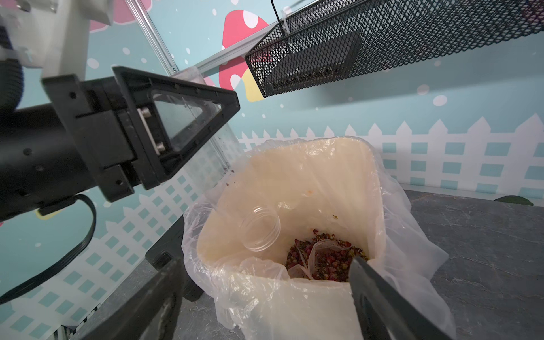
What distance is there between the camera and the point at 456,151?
42.6 centimetres

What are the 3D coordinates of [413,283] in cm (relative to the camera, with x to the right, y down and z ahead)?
(10.1, 7.6, 13.2)

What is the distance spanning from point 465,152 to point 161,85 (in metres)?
0.586

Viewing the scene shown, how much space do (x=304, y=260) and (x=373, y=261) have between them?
0.914 feet

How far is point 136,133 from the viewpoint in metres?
0.114

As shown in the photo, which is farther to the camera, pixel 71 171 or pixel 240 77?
pixel 240 77

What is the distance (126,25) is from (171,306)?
0.874 meters

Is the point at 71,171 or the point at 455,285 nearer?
the point at 71,171

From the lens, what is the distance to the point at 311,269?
37.6 centimetres

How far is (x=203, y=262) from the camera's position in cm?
19.8

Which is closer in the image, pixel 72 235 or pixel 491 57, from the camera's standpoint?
pixel 491 57

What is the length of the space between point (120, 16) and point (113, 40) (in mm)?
81

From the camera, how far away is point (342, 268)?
1.220 feet

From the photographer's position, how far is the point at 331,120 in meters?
0.550

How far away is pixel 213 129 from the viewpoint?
155 millimetres

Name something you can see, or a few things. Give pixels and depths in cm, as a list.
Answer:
- tea (323, 256): 39.9 cm

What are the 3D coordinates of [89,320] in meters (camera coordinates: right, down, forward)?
(-0.513, 0.417, 0.545)

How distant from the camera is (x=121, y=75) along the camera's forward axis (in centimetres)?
10.8
